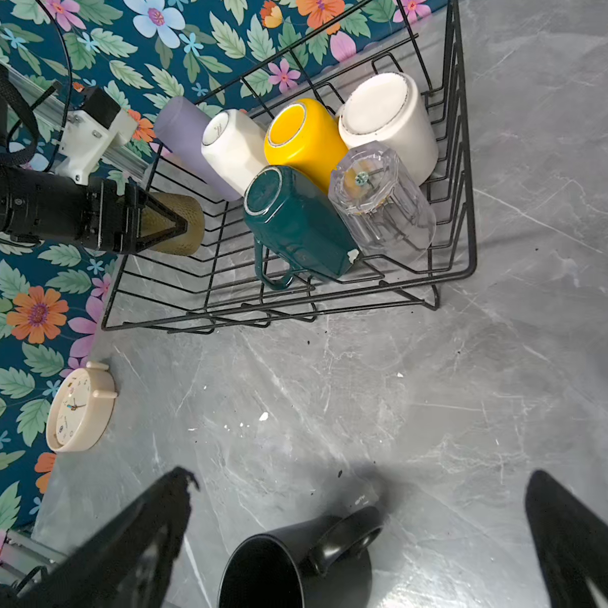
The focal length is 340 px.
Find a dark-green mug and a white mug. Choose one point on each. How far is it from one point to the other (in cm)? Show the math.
Dark-green mug: pixel (294, 222), depth ≈ 30.8 cm
White mug: pixel (382, 112), depth ≈ 31.4 cm
Offset across the image ≈ 12.4 cm
Depth offset = 31.4 - 30.8 = 0.6 cm
Straight-line distance = sqrt(offset across the image^2 + depth offset^2) = sqrt(12.4^2 + 0.6^2) = 12.4 cm
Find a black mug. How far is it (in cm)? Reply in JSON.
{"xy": [304, 564], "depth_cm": 23.5}
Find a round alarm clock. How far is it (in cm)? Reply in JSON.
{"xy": [84, 397], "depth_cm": 56.4}
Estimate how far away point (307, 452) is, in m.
0.361
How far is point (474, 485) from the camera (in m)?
0.277
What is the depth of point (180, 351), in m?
0.523
